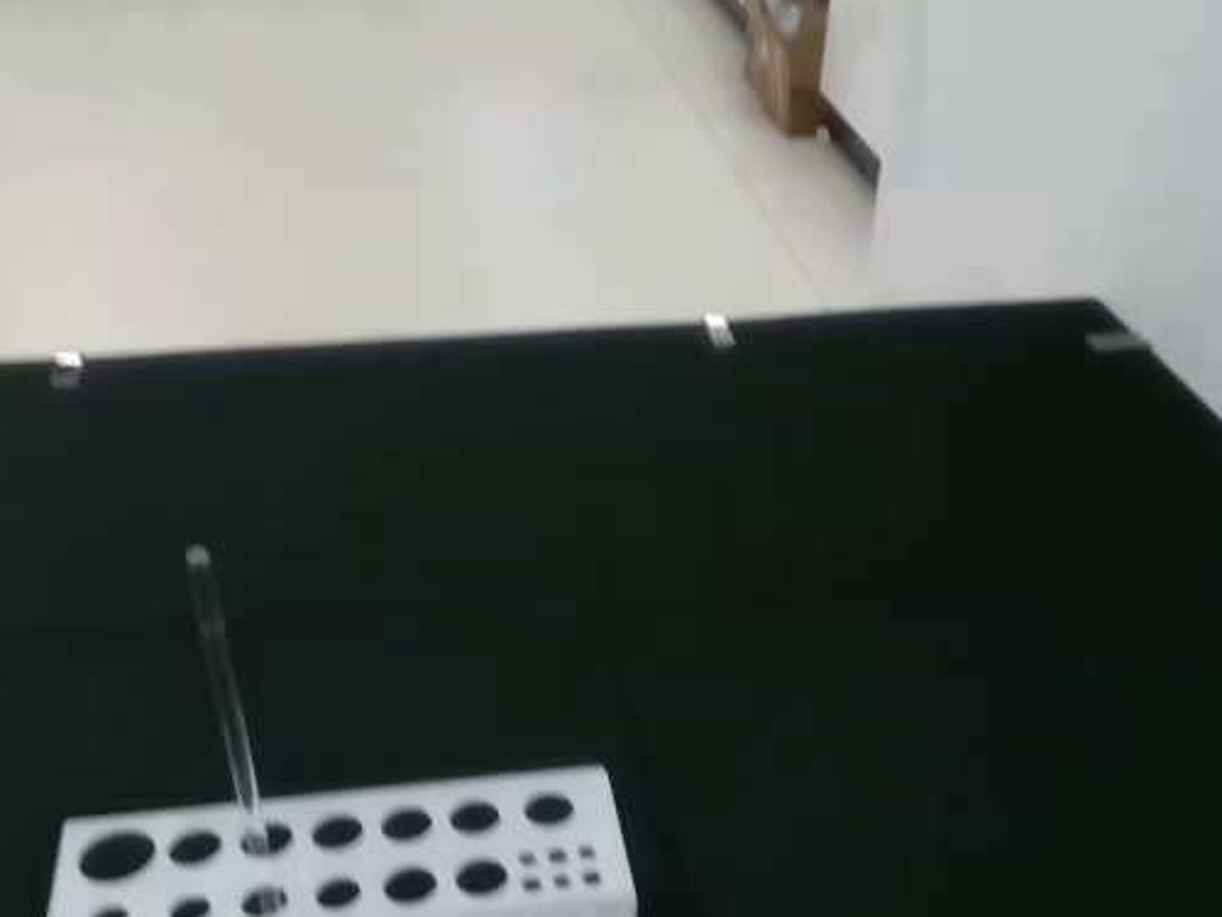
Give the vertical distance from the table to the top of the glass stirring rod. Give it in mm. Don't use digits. Two hundred forty-three millimetres.
